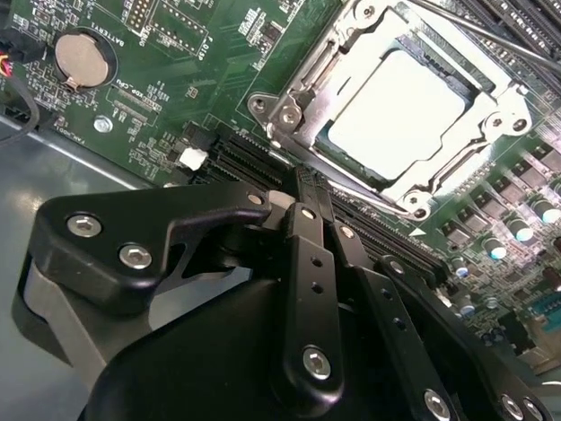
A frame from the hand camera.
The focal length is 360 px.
lowered cpu cover pixel: column 497, row 121
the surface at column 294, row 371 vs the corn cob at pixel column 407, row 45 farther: no corn cob visible
